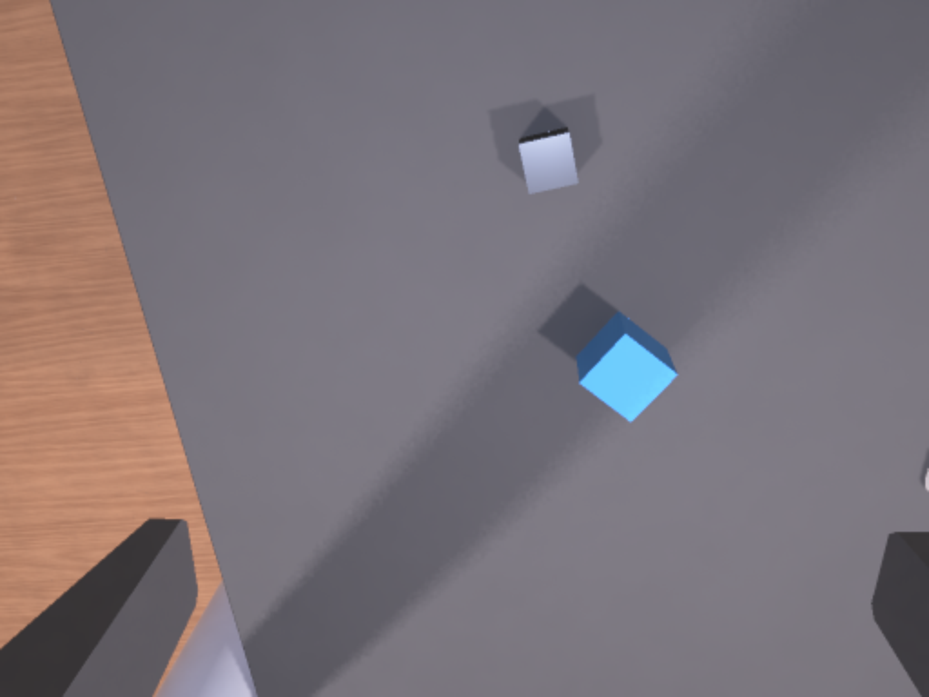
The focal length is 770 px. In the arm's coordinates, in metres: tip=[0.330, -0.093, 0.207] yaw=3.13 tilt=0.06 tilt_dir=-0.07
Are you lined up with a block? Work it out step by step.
Block: pixel (548, 160)
Going straight down, the gripper lands at: (535, 189)
Error right in the picture ≈ 0.006 m
Error up in the picture ≈ 0.018 m
Picture right, in the arm's axes = (cos(yaw), sin(yaw)) = (cos(3.13), sin(3.13)) = (-1.000, 0.012)
Picture up, in the arm's axes = (-sin(yaw), cos(yaw)) = (-0.012, -1.000)
Move = error right × picture right + error up × picture up = 0.006 × (-1.000, 0.012) + 0.018 × (-0.012, -1.000) = (-0.006, -0.018) m
Target = tip + move = (0.330, -0.093) + (-0.006, -0.018) = (0.324, -0.111) m
Distance to move = √((-0.006)² + (-0.018)²) = 0.019 m
Lined up (within 0.02 m)? 0.019 < 0.02, so yes
